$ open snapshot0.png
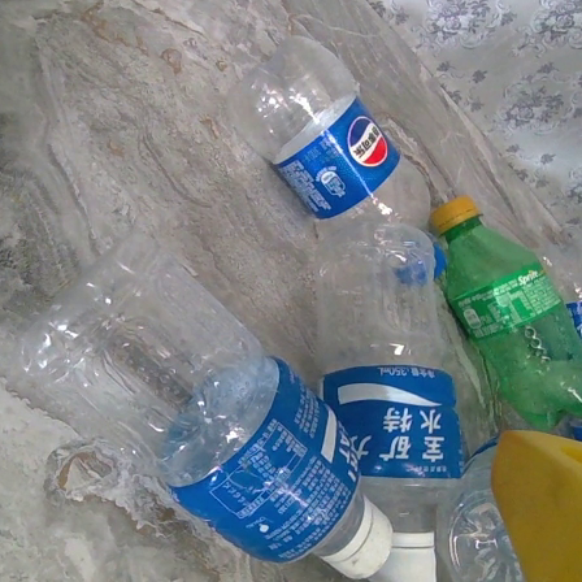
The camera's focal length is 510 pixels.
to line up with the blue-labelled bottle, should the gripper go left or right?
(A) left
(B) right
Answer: A
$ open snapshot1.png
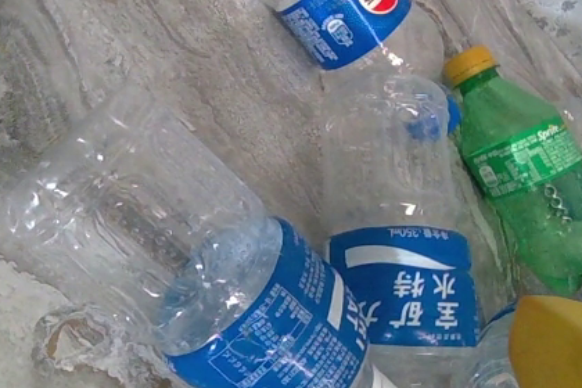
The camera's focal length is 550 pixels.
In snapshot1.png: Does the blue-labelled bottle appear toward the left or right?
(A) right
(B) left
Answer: B
